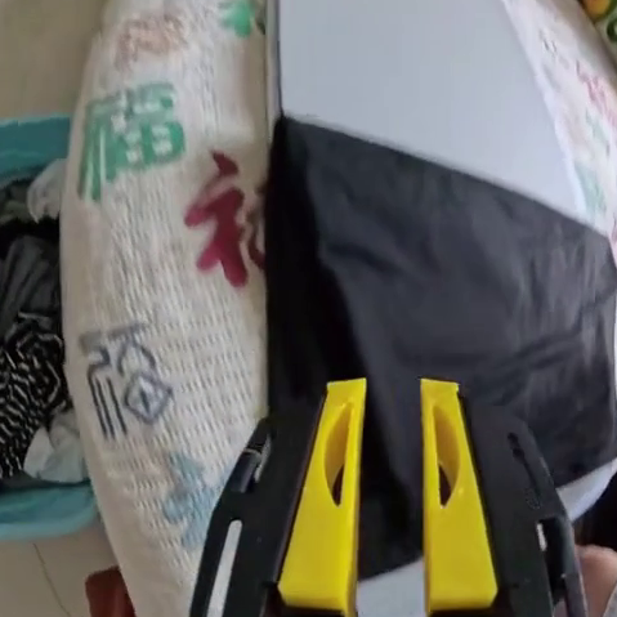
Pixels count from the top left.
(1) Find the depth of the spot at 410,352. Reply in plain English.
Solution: The spot at 410,352 lies at roughly 27.4 centimetres from the camera.
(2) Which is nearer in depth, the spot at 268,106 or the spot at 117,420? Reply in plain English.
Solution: Between the spot at 268,106 and the spot at 117,420, the one closer to the camera is the spot at 117,420.
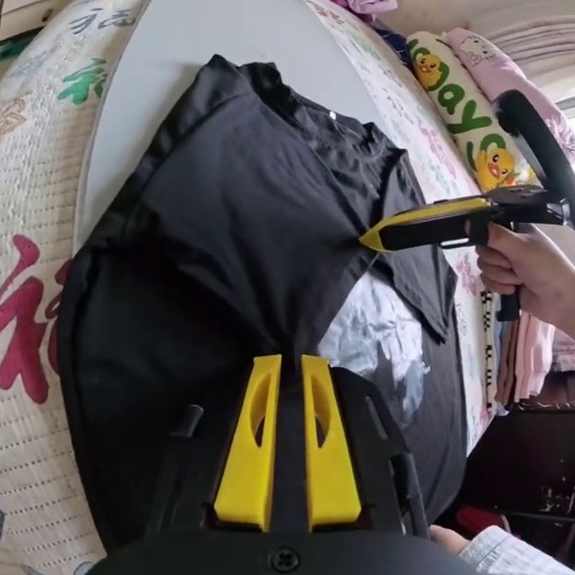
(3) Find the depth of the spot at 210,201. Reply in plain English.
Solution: The spot at 210,201 lies at roughly 18.6 centimetres from the camera.
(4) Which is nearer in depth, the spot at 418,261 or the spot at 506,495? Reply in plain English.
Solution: Between the spot at 418,261 and the spot at 506,495, the one closer to the camera is the spot at 418,261.
